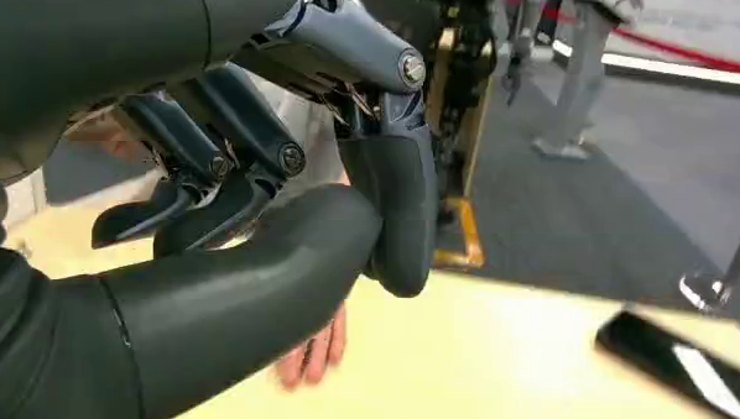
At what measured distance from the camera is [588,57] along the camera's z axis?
3.04 meters

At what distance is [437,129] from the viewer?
7.441 ft

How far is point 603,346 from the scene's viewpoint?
517 mm

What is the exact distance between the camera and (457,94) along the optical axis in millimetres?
2146

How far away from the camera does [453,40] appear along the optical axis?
2.01m

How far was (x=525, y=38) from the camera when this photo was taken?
6.482 feet

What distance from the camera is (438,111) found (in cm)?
222.2

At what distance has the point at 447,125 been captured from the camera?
223.6 cm
